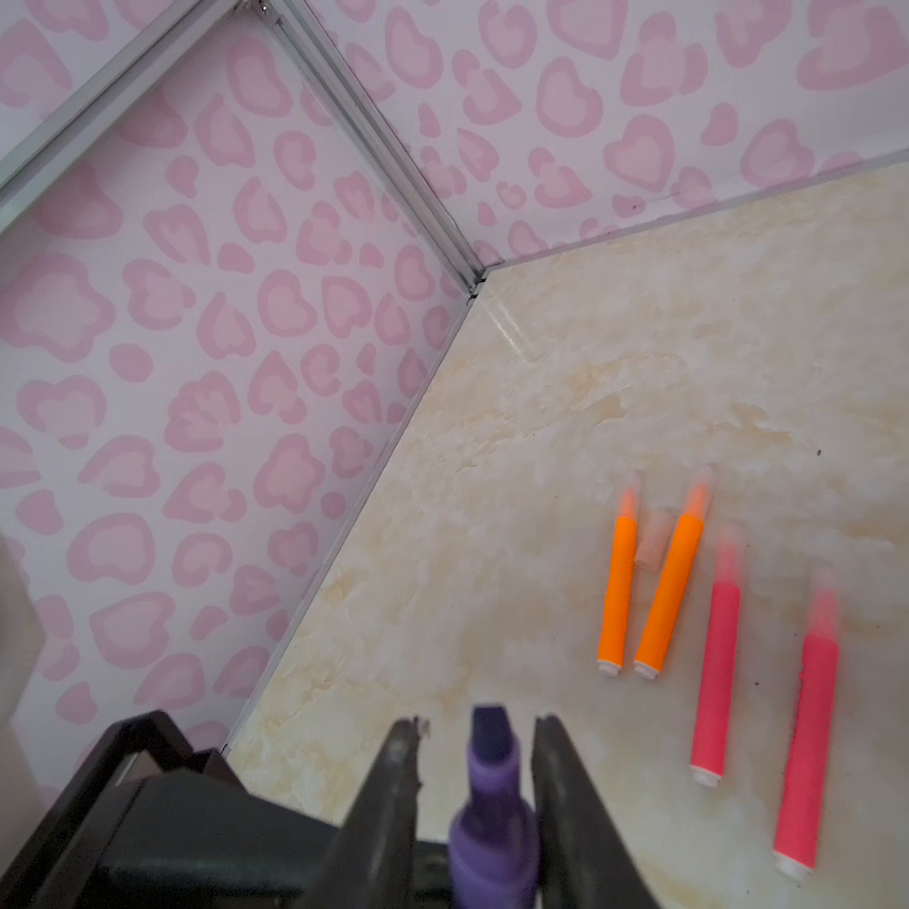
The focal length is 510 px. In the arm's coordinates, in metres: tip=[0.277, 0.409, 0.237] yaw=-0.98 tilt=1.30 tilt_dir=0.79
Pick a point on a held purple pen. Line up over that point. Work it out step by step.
Held purple pen: pixel (491, 834)
Where the gripper would land: (770, 880)
Gap right in the image ≈ 0.010 m, after correcting for the viewing angle (in raw pixels, the point is left of the landing spot)
Gap up in the image ≈ -0.014 m, after correcting for the viewing angle (in raw pixels, the point is above the landing spot)
Image right, in the arm's axes = (cos(yaw), sin(yaw)) = (cos(-0.98), sin(-0.98)) = (0.557, -0.830)
Image up, in the arm's axes = (-sin(yaw), cos(yaw)) = (0.830, 0.557)
Move = gap right × image right + gap up × image up = 0.010 × (0.557, -0.830) + (-0.014) × (0.830, 0.557) = (-0.006, -0.016) m
Goal = tip + move = (0.277, 0.409) + (-0.006, -0.016) = (0.271, 0.393) m
Length of the move = √((-0.006)² + (-0.016)²) = 0.017 m
Already lined up (within 0.02 m)? 0.017 < 0.02, so yes
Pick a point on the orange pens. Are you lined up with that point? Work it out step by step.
Orange pens: pixel (614, 589)
Where the gripper would land: (770, 880)
Gap right in the image ≈ -0.036 m
Gap up in the image ≈ 0.142 m
Image right, in the arm's axes = (cos(yaw), sin(yaw)) = (cos(-0.98), sin(-0.98)) = (0.557, -0.830)
Image up, in the arm's axes = (-sin(yaw), cos(yaw)) = (0.830, 0.557)
Move = gap right × image right + gap up × image up = -0.036 × (0.557, -0.830) + 0.142 × (0.830, 0.557) = (0.098, 0.109) m
Goal = tip + move = (0.277, 0.409) + (0.098, 0.109) = (0.375, 0.518) m
Length of the move = √(0.098² + 0.109²) = 0.147 m
Lined up (within 0.02 m)? 0.147 ≥ 0.02, so no
